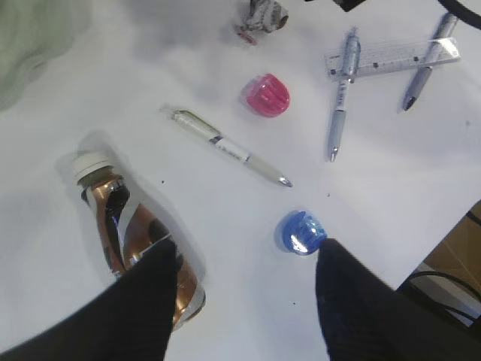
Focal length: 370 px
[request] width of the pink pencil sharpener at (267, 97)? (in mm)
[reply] 40
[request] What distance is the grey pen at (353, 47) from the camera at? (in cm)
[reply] 39.5
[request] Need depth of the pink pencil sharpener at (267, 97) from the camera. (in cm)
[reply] 36.7
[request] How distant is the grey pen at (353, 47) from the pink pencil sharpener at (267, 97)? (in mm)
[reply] 113
